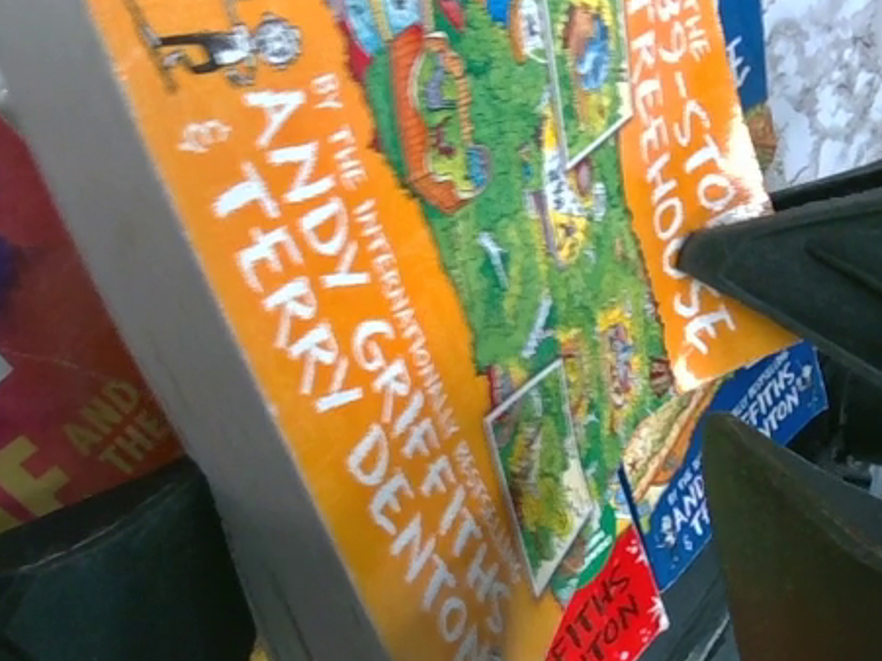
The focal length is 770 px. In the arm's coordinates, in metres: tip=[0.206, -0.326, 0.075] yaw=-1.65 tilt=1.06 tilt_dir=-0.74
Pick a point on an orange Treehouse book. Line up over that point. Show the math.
Orange Treehouse book: pixel (380, 186)
Where the gripper would land: (494, 429)
Error right in the picture ≈ -0.033 m
Error up in the picture ≈ 0.045 m
Picture right, in the arm's axes = (cos(yaw), sin(yaw)) = (cos(-1.65), sin(-1.65)) = (-0.079, -0.997)
Picture up, in the arm's axes = (-sin(yaw), cos(yaw)) = (0.997, -0.079)
Move = error right * picture right + error up * picture up = -0.033 * (-0.079, -0.997) + 0.045 * (0.997, -0.079) = (0.047, 0.029) m
New position = tip + move = (0.206, -0.326) + (0.047, 0.029) = (0.253, -0.297) m
Length of the move = sqrt(0.047^2 + 0.029^2) = 0.055 m
Lined up before the move (within 0.02 m)? 0.055 >= 0.02, so no
